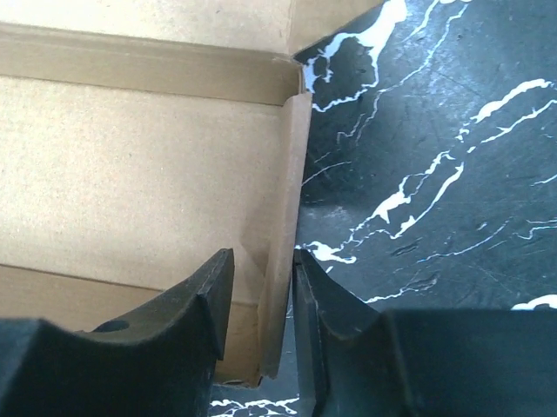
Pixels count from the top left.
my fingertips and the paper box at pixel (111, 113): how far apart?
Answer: About 0.09 metres from the paper box at pixel (111, 113).
